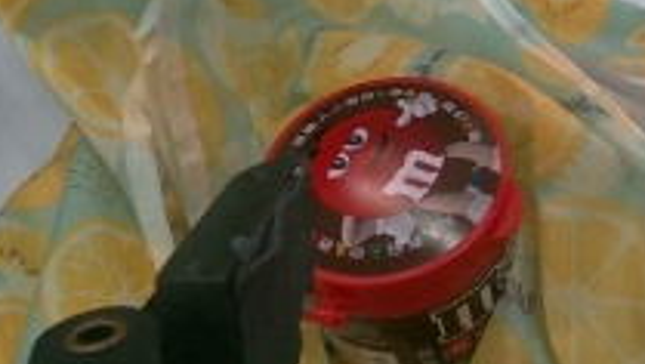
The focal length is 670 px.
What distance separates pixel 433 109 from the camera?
172mm

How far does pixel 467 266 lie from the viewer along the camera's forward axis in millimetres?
153

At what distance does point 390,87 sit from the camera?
183 mm

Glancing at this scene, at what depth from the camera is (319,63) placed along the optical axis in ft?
0.731

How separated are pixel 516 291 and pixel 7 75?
0.958ft

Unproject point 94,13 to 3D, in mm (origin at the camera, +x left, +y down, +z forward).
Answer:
(65, -49, 207)

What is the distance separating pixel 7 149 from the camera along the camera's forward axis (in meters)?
0.327

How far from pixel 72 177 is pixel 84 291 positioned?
0.034m

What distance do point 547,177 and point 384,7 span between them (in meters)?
0.098

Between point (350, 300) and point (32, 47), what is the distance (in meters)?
0.123

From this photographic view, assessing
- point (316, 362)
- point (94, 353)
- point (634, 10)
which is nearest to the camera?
point (94, 353)

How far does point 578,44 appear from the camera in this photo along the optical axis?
0.254 metres

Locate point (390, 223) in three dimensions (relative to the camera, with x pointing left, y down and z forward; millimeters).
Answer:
(-16, 10, 155)

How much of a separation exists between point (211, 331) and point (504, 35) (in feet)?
0.511

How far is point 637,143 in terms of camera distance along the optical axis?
158 mm

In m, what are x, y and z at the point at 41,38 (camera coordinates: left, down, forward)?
(0.080, -0.042, 0.209)

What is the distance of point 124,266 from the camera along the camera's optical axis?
198mm

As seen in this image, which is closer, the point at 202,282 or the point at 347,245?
the point at 202,282

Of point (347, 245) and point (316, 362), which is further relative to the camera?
point (316, 362)

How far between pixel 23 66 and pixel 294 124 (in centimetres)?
23.1

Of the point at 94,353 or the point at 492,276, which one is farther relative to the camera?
the point at 492,276

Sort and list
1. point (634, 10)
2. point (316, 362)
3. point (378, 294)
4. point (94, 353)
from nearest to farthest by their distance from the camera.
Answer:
point (94, 353) → point (378, 294) → point (316, 362) → point (634, 10)

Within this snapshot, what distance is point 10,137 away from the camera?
33.3 centimetres
